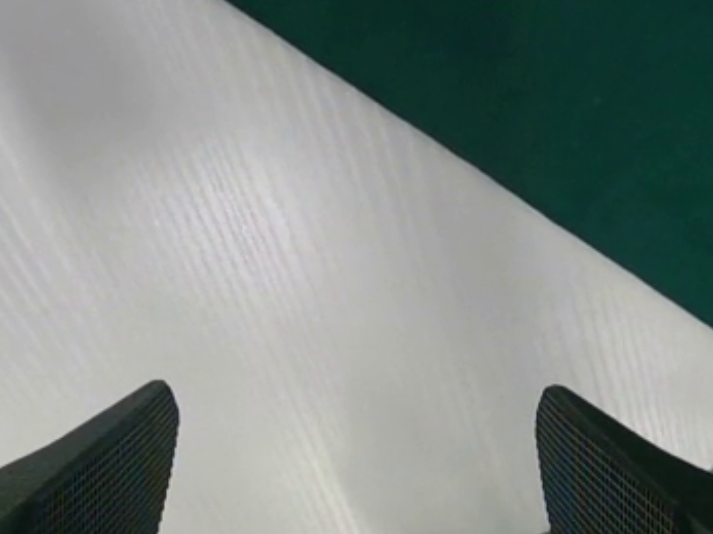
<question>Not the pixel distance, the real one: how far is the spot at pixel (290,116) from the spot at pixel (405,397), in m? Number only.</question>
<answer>0.104</answer>
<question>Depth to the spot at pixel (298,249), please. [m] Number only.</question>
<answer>0.239</answer>
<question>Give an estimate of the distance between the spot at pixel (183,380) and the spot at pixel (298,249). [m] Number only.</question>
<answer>0.057</answer>
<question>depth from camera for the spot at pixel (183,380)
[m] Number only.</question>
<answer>0.252</answer>
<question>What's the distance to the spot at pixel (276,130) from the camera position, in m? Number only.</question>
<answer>0.223</answer>
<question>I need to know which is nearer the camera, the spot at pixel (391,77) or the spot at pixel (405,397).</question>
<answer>spot at pixel (391,77)</answer>
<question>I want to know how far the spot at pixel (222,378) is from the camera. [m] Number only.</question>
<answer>0.254</answer>
